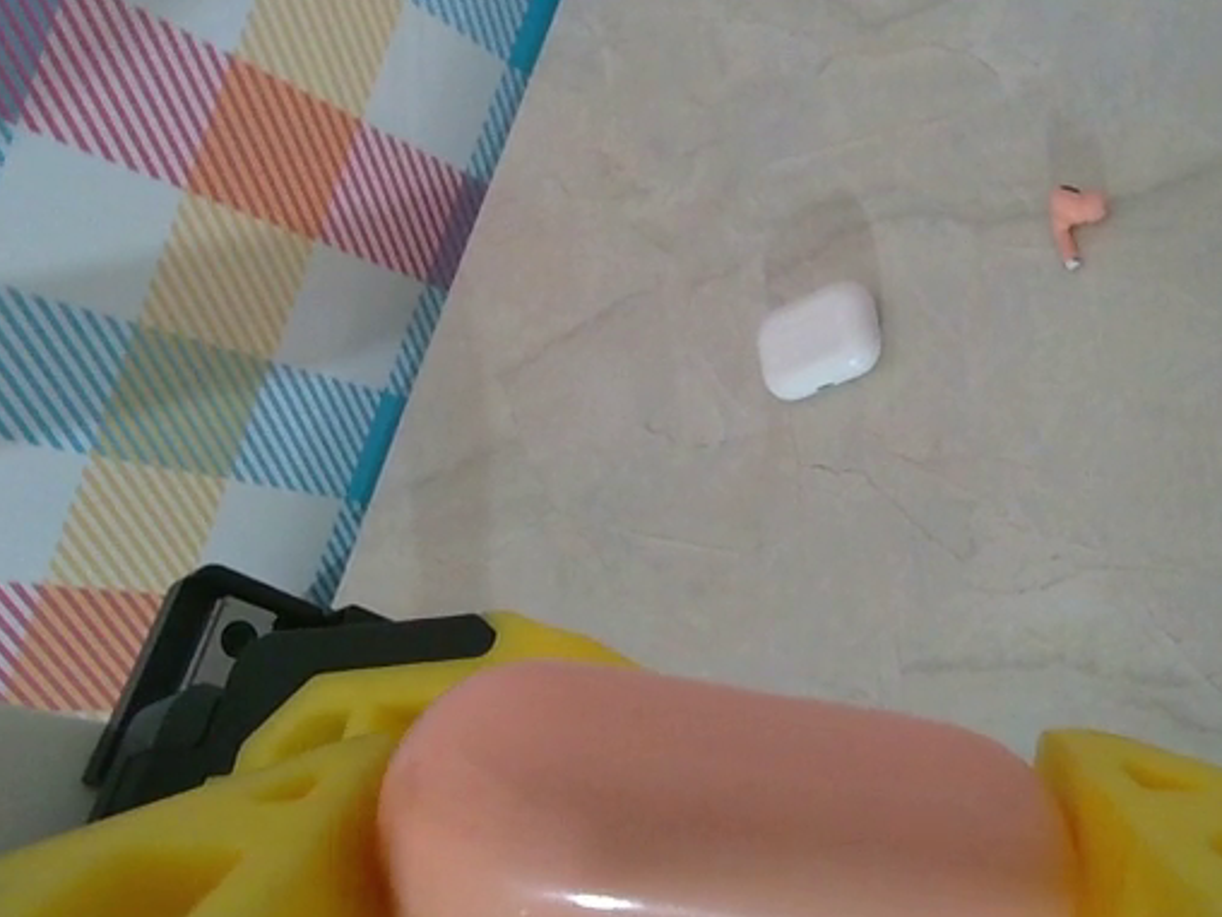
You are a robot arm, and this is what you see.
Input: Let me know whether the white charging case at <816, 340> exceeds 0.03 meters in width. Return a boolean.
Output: true
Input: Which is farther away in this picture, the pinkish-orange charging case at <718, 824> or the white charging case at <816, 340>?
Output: My answer is the white charging case.
